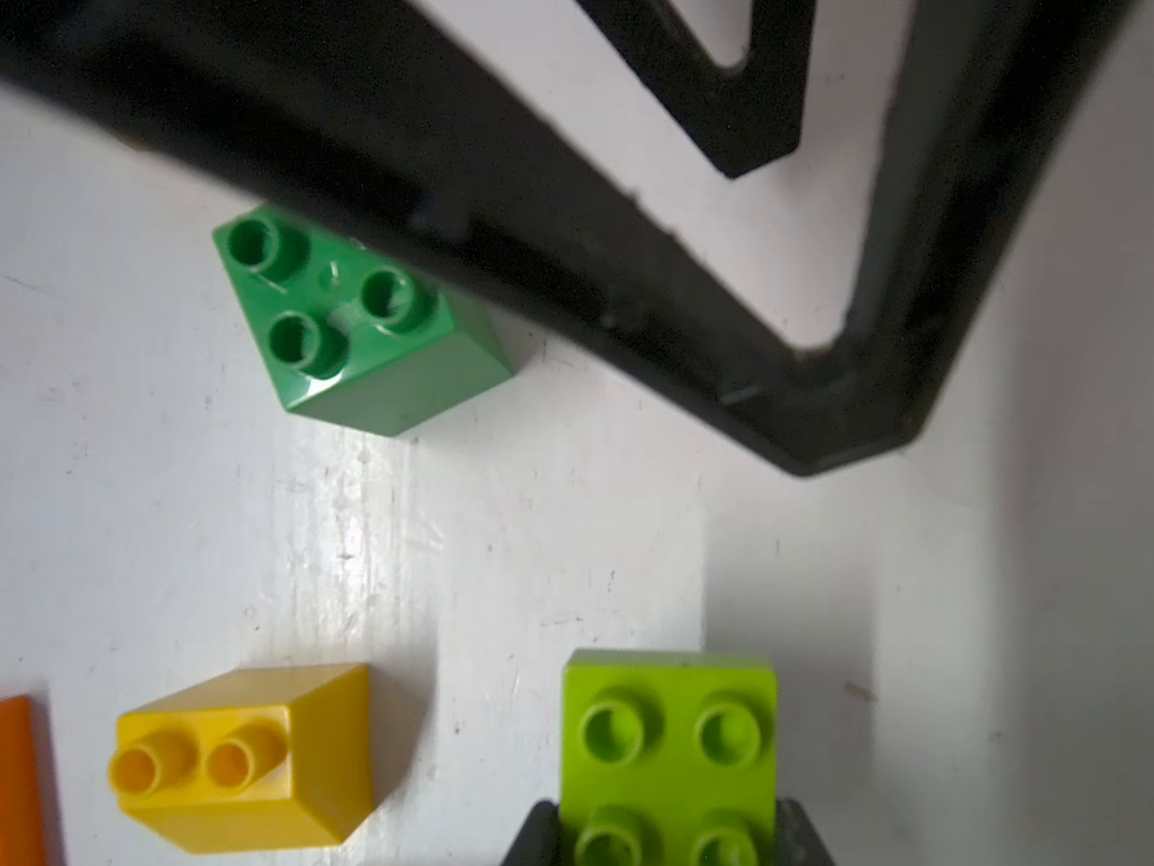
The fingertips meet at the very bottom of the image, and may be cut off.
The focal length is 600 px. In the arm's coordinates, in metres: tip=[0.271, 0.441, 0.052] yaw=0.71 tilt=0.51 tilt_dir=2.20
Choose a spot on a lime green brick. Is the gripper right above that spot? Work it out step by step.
Lime green brick: pixel (667, 746)
Going straight down, the gripper lands at: (662, 831)
Error right in the image: about 0.000 m
Error up in the image: about 0.017 m
Image right, in the arm's axes = (cos(yaw), sin(yaw)) = (cos(0.71), sin(0.71)) = (0.758, 0.652)
Image up, in the arm's axes = (-sin(yaw), cos(yaw)) = (-0.652, 0.758)
Move = error right * image right + error up * image up = 0.000 * (0.758, 0.652) + 0.017 * (-0.652, 0.758) = (-0.011, 0.013) m
New position = tip + move = (0.271, 0.441) + (-0.011, 0.013) = (0.260, 0.454) m
Distance to move = sqrt((-0.011)^2 + 0.013^2) = 0.017 m
Lined up (within 0.02 m)? 0.017 < 0.02, so yes
